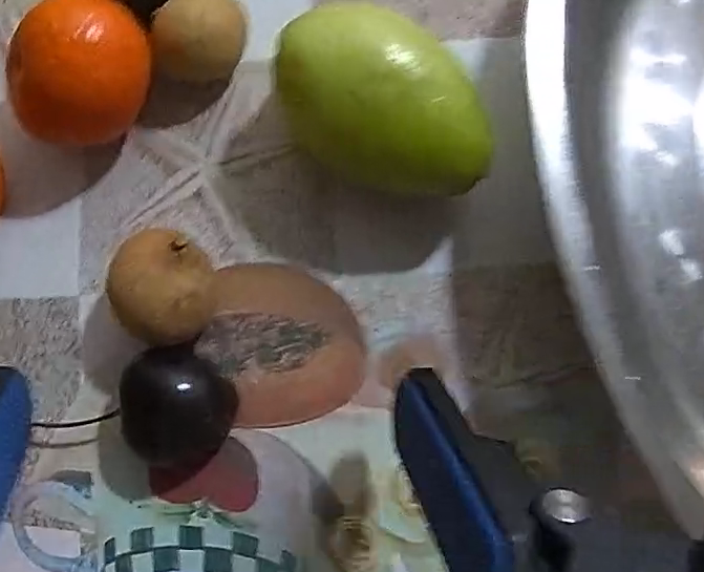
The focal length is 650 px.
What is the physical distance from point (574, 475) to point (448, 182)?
3.05 inches

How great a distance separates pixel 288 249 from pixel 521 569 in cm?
10.1

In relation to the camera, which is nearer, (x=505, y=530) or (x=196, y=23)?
(x=505, y=530)

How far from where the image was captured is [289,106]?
0.136 meters

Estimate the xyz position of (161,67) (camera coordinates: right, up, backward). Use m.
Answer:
(-0.047, 0.055, -0.151)

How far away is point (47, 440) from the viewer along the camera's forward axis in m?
0.148

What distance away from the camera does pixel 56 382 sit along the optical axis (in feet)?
0.496

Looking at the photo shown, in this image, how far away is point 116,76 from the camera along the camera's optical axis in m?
0.135

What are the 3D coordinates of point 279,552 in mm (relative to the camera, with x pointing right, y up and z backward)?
(-15, -64, -144)

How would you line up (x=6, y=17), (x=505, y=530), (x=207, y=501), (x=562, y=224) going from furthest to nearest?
(x=6, y=17), (x=207, y=501), (x=562, y=224), (x=505, y=530)

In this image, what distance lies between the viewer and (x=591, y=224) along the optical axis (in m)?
0.129

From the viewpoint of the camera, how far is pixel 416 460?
111 mm

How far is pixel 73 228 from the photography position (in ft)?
0.518

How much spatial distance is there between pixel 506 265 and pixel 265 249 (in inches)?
2.35

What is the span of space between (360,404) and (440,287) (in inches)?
1.32

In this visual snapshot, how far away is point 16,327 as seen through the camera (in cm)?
15.3

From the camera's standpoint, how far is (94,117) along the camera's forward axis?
138mm

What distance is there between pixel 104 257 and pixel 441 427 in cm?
10.0

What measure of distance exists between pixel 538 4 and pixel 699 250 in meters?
0.078

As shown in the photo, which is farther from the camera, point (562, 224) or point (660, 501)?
point (660, 501)

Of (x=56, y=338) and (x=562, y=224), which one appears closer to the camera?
(x=562, y=224)

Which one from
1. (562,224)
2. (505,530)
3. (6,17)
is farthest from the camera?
(6,17)

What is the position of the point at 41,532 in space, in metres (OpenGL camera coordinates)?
(-0.076, -0.066, -0.144)
